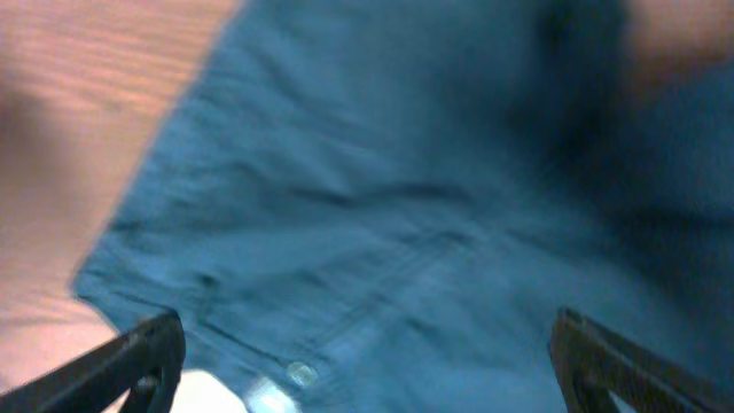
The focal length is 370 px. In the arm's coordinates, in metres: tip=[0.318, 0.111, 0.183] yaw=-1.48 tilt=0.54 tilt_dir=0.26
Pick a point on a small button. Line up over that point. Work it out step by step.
Small button: pixel (302, 373)
Spot straight below the gripper: (389, 276)
Error right in the image ≈ -0.068 m
Error up in the image ≈ -0.075 m
Image right, in the arm's axes = (cos(yaw), sin(yaw)) = (cos(-1.48), sin(-1.48)) = (0.091, -0.996)
Image up, in the arm's axes = (-sin(yaw), cos(yaw)) = (0.996, 0.091)
Move = error right * image right + error up * image up = -0.068 * (0.091, -0.996) + (-0.075) * (0.996, 0.091) = (-0.081, 0.061) m
Target = tip + move = (0.318, 0.111) + (-0.081, 0.061) = (0.237, 0.172) m
Distance to move = sqrt((-0.081)^2 + 0.061^2) = 0.101 m
Already lined up (within 0.02 m)? 0.101 >= 0.02, so no
